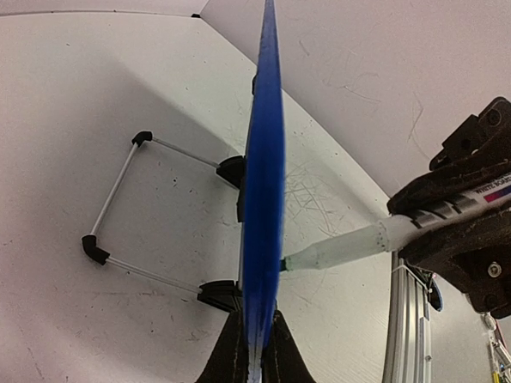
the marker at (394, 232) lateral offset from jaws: Right: 3.7 centimeters.
